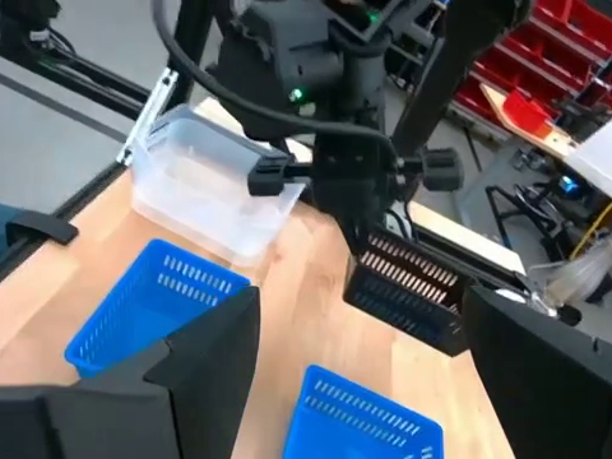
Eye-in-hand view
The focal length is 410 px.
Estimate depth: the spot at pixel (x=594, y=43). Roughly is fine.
338 centimeters
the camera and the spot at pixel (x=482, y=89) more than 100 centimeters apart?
Yes
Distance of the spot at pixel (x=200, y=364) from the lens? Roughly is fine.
7 centimeters
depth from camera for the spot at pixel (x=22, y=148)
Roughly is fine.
162 centimeters
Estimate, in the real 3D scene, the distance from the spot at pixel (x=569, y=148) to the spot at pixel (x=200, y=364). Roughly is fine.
265 centimeters
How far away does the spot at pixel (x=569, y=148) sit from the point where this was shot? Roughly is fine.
222 centimeters
